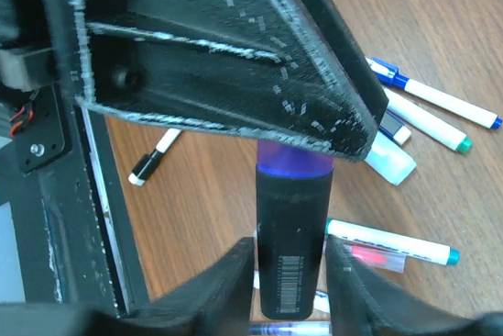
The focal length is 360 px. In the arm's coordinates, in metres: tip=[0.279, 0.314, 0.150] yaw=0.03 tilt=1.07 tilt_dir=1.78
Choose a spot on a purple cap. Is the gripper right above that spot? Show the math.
Purple cap: at (278, 159)
Spot straight below the gripper: (288, 244)
Gap right in the image ≈ 0.010 m, ignoring height (the point only appears left of the landing spot because of the viewpoint)
Gap up in the image ≈ 0.026 m
Image right, in the arm's axes = (cos(yaw), sin(yaw)) = (cos(0.03), sin(0.03)) = (1.000, 0.030)
Image up, in the arm's axes = (-sin(yaw), cos(yaw)) = (-0.030, 1.000)
Move = gap right * image right + gap up * image up = 0.010 * (1.000, 0.030) + 0.026 * (-0.030, 1.000) = (0.009, 0.026) m
New position = tip + move = (0.279, 0.314) + (0.009, 0.026) = (0.288, 0.340) m
Distance to move = sqrt(0.009^2 + 0.026^2) = 0.028 m
Lined up (within 0.02 m)? 0.028 >= 0.02, so no
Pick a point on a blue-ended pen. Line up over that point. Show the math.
Blue-ended pen: at (388, 73)
Spot straight below the gripper: (288, 244)
Gap right in the image ≈ 0.038 m
Gap up in the image ≈ 0.132 m
Image right, in the arm's axes = (cos(yaw), sin(yaw)) = (cos(0.03), sin(0.03)) = (1.000, 0.030)
Image up, in the arm's axes = (-sin(yaw), cos(yaw)) = (-0.030, 1.000)
Move = gap right * image right + gap up * image up = 0.038 * (1.000, 0.030) + 0.132 * (-0.030, 1.000) = (0.034, 0.133) m
New position = tip + move = (0.279, 0.314) + (0.034, 0.133) = (0.313, 0.447) m
Distance to move = sqrt(0.034^2 + 0.133^2) = 0.137 m
Lined up before the move (within 0.02 m)? 0.137 >= 0.02, so no
